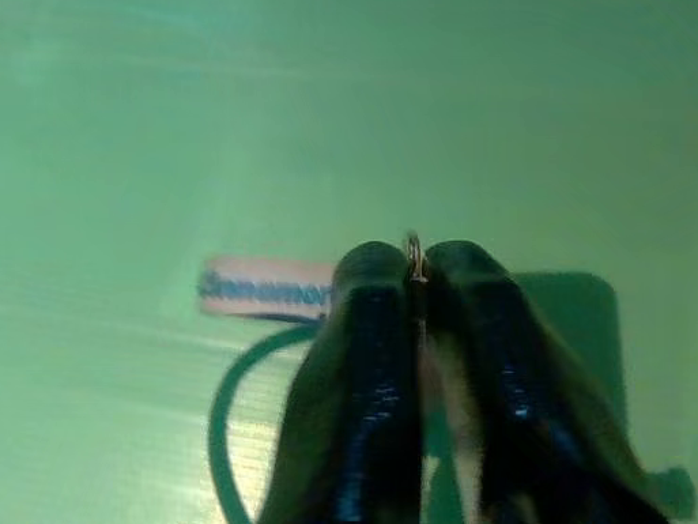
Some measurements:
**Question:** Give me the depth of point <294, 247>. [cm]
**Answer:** About 18.2 cm.

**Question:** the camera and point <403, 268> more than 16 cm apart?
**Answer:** no

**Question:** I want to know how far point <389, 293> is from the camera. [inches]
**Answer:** Around 3.0 in.

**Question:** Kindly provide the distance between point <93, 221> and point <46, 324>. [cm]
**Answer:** 3.6 cm

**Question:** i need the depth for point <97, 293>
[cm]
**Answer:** I'd say 18.0 cm.

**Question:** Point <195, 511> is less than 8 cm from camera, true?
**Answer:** no

